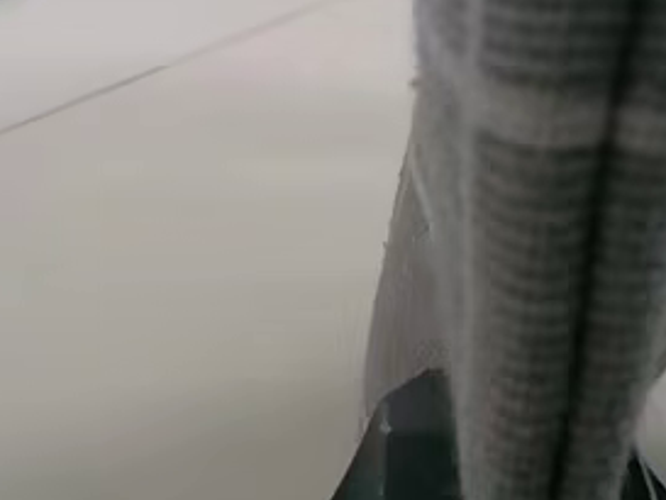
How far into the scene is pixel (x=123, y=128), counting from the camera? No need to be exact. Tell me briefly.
33 centimetres or so.
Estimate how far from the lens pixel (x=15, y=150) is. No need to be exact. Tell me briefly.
Somewhere near 31 centimetres.
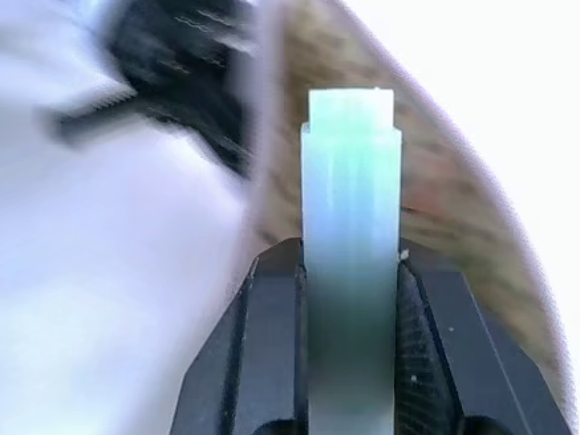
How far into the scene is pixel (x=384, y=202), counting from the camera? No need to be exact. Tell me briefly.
8 centimetres or so.
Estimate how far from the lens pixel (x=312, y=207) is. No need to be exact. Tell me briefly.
Somewhere near 8 centimetres.
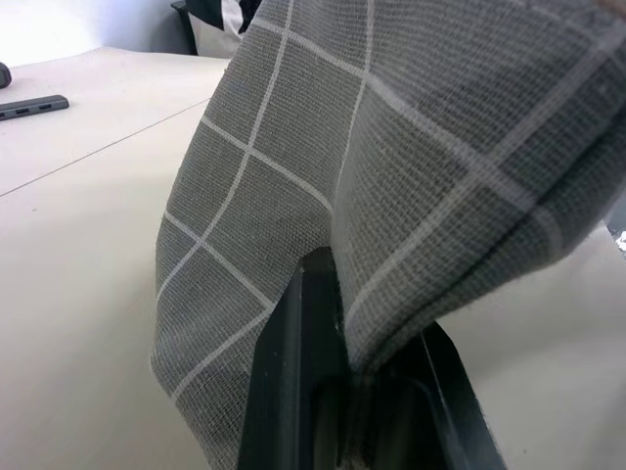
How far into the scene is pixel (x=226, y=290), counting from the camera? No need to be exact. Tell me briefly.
10 centimetres or so.
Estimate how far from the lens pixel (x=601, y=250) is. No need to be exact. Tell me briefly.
Somewhere near 22 centimetres.
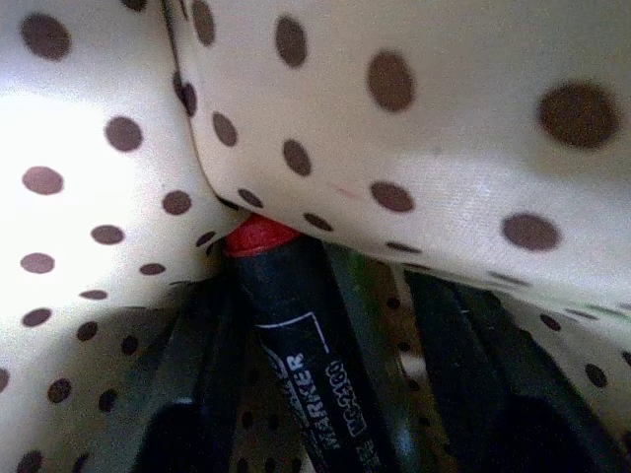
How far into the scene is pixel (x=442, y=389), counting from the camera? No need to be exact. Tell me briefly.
8 centimetres or so.
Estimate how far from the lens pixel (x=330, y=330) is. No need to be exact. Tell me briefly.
Somewhere near 8 centimetres.
